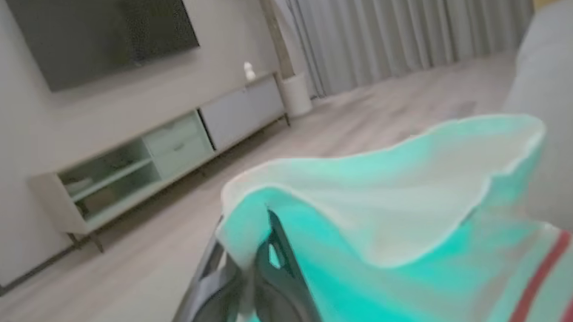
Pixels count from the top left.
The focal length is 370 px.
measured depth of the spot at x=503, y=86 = 2.17m
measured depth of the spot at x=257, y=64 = 3.42m
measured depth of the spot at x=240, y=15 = 3.29m
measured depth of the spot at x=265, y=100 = 2.92m
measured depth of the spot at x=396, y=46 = 3.51m
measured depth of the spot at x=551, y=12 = 1.79m
